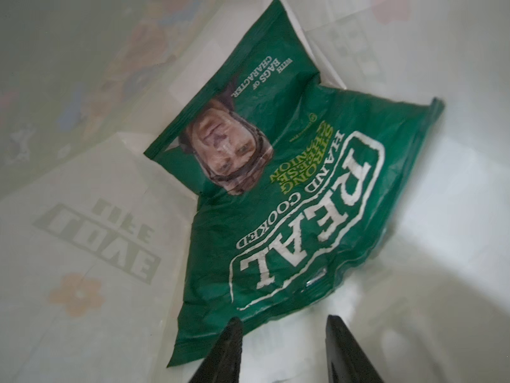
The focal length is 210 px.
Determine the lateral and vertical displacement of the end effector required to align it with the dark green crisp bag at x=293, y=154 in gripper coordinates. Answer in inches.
Right: 0.2 in and up: 1.4 in.
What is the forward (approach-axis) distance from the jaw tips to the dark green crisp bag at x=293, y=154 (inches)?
~5.3 in.
